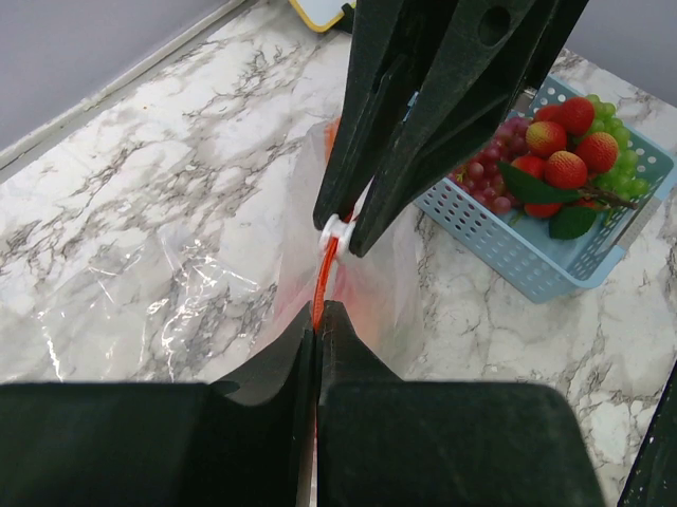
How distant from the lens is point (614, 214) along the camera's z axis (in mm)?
460

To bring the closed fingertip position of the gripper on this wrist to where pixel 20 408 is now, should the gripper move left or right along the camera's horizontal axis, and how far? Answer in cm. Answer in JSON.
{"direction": "left", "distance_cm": 1.8}

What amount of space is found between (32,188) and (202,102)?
220 millimetres

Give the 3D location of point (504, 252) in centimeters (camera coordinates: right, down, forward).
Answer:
(16.5, -0.6, 42.1)

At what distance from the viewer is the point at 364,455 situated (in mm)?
30

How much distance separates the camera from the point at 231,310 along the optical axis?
424mm

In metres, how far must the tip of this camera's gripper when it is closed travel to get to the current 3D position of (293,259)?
0.298

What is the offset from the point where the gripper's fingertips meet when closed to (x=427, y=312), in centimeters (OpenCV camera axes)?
(9.7, 3.7, 28.8)

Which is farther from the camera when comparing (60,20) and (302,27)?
(302,27)

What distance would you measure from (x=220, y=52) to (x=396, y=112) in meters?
0.524

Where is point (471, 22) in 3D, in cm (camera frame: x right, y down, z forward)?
(3.4, -6.2, 10.8)

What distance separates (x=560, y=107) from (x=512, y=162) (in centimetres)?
7.8

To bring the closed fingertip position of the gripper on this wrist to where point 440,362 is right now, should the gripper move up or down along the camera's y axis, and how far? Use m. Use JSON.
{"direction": "down", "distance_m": 0.086}

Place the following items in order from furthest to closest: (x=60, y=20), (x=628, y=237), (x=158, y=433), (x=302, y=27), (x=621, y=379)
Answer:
(x=302, y=27) > (x=60, y=20) > (x=621, y=379) > (x=628, y=237) > (x=158, y=433)

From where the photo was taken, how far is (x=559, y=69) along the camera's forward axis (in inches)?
23.65

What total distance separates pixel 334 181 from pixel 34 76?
0.512 metres

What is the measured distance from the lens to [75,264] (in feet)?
1.418

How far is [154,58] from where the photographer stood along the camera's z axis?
555 mm

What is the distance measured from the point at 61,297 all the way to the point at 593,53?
0.787 m

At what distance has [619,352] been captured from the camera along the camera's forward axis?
0.433 m

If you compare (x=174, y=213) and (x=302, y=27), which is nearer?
(x=174, y=213)

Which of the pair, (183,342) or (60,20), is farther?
(60,20)

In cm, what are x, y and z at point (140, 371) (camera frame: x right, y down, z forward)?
(-19.3, 10.7, 39.4)

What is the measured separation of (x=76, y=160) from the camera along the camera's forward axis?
48.5cm

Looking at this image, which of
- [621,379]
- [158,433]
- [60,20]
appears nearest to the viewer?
[158,433]

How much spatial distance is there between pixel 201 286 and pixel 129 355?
94 mm

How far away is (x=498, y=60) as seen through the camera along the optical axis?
0.133 metres
